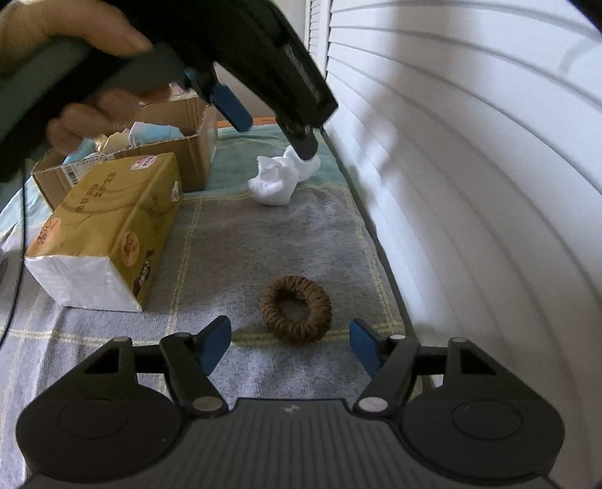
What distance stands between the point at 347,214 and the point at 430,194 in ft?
0.33

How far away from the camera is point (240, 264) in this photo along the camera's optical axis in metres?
0.21

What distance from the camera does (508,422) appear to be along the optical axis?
41mm

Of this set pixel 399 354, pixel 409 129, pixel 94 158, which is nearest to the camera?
pixel 399 354

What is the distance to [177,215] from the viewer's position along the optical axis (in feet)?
0.83

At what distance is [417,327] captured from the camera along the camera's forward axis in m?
0.18

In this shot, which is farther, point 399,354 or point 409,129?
point 409,129

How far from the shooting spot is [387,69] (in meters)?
0.18

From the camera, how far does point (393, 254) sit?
21.4 cm

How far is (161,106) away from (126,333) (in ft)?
1.00

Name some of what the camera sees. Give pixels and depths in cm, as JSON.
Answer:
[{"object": "yellow tissue pack", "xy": [109, 230], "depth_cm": 15.0}, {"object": "sock", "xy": [280, 181], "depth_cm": 23.0}, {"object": "cardboard box", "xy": [188, 151], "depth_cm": 24.3}, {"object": "brown scrunchie", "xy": [296, 314], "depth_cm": 17.8}]

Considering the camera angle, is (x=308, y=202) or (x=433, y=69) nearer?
(x=433, y=69)

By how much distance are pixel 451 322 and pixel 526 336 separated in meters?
0.06

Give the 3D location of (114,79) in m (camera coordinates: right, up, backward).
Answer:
(-0.082, 0.083, -0.090)

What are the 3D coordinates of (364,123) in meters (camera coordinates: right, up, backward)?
(0.073, 0.135, -0.255)

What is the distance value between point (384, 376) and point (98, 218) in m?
0.19

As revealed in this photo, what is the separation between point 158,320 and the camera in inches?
6.91

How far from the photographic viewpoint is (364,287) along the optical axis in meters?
0.20
